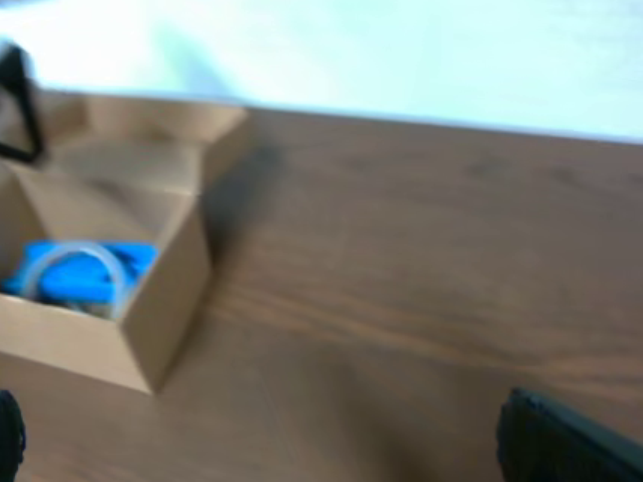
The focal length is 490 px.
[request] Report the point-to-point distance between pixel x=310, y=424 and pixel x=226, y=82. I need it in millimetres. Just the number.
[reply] 488
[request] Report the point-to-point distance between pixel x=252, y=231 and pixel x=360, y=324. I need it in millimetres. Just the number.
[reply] 152
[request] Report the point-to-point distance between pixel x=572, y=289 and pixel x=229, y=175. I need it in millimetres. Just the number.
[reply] 362
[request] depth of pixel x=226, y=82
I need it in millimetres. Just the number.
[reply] 671
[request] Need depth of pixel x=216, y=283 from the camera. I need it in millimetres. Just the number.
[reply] 450
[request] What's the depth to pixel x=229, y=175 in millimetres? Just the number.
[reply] 562
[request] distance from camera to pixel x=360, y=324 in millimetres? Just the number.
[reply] 424
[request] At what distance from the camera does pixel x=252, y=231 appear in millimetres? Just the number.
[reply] 499
